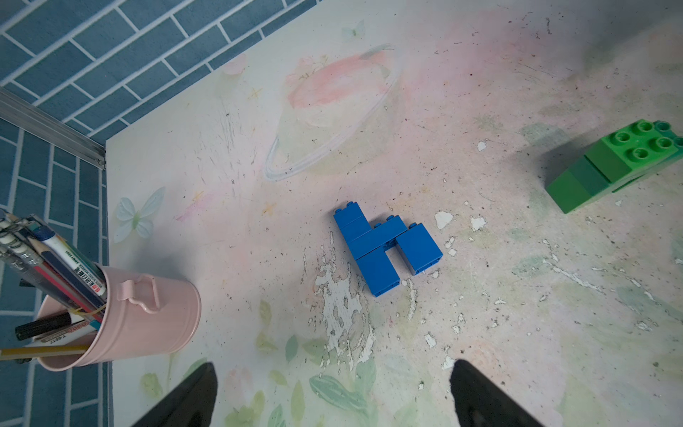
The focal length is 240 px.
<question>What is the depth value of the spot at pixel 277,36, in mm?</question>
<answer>Looks like 445mm.</answer>
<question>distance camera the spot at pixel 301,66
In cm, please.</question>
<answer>Somewhere near 40.7cm.</answer>
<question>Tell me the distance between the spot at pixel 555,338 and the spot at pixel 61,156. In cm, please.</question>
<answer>My estimate is 80.5cm.</answer>
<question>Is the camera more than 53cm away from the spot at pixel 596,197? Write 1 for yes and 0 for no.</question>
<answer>0</answer>
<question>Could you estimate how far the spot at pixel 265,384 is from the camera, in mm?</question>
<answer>Estimated at 274mm.</answer>
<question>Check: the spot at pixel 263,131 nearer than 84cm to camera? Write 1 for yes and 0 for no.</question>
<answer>1</answer>
